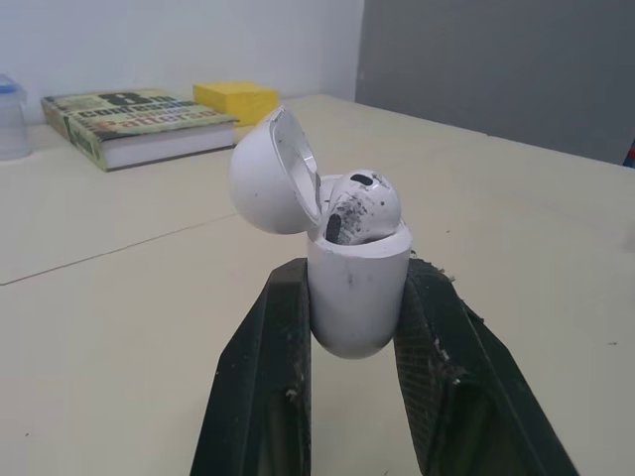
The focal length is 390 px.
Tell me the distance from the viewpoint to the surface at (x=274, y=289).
7.4 cm
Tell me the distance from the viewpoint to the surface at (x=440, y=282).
7.5 cm
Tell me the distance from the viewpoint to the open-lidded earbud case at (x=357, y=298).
7.3 cm
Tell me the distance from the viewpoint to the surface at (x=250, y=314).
6.9 cm
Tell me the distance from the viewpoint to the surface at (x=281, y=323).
6.6 cm
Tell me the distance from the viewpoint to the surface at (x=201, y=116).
46.4 cm
